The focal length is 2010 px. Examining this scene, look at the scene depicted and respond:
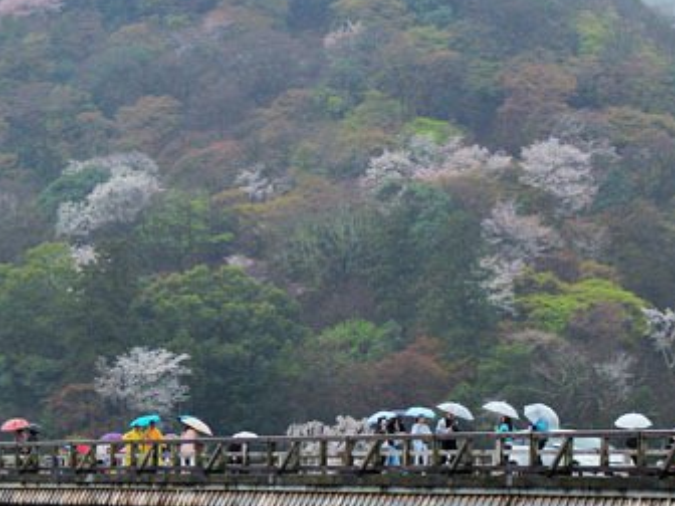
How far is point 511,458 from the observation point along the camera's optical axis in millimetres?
29959

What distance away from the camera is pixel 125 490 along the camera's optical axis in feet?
122

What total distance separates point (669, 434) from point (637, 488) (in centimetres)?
90

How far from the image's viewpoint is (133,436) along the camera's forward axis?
1581 inches

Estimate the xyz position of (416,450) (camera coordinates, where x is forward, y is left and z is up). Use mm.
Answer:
(36091, -1426, -3556)

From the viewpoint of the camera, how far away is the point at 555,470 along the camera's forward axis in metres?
28.4

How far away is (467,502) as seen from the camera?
1159 inches

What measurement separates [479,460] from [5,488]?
13.7 m

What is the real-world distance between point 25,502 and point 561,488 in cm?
1507

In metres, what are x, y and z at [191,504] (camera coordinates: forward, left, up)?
(35.20, 2.55, -4.41)

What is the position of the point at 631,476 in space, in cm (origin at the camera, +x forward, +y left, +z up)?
(2711, -398, -303)

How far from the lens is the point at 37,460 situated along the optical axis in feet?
135

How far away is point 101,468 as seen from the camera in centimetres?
3875

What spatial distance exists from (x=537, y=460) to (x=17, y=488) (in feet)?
48.0

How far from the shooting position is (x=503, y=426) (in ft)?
117

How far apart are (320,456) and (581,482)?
21.5 ft

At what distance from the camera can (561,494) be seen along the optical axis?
28067 mm
